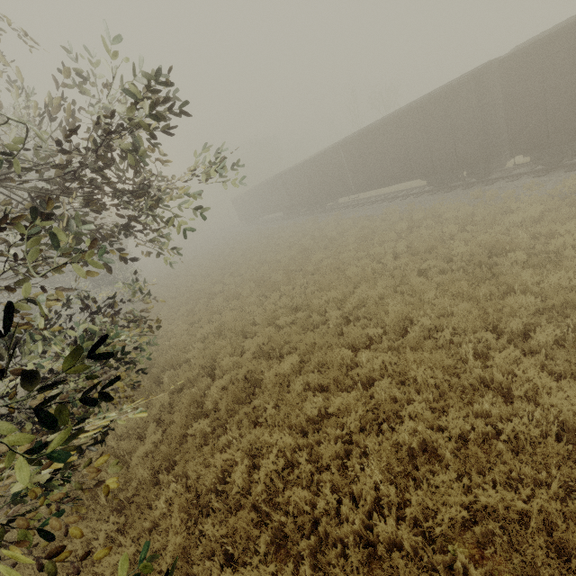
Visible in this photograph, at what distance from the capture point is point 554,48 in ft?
31.8

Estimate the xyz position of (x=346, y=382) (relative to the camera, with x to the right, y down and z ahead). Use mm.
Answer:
(1229, 1961, 6004)

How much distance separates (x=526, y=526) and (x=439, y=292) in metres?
5.54

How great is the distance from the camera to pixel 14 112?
5.32m

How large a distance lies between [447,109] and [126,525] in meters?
18.2

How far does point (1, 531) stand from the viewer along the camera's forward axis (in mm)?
2285

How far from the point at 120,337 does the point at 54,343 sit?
955mm

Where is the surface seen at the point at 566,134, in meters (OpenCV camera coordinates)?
(10.13, -5.58, 10.48)

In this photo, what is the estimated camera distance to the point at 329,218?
23.9 m

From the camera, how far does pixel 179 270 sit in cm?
3222

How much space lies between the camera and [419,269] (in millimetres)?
9883

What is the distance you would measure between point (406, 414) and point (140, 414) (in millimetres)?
4007

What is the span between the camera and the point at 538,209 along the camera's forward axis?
9.69 m

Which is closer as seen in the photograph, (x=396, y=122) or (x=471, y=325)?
(x=471, y=325)

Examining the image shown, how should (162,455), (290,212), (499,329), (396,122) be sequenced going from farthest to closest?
(290,212) → (396,122) → (162,455) → (499,329)

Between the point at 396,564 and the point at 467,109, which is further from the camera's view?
the point at 467,109

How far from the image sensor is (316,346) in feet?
25.1

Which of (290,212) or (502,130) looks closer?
(502,130)

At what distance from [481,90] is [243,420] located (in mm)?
15830

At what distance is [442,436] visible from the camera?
176 inches

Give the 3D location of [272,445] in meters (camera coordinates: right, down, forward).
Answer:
(-0.30, 2.99, 5.49)

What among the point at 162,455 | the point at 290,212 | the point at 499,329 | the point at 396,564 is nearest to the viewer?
the point at 396,564
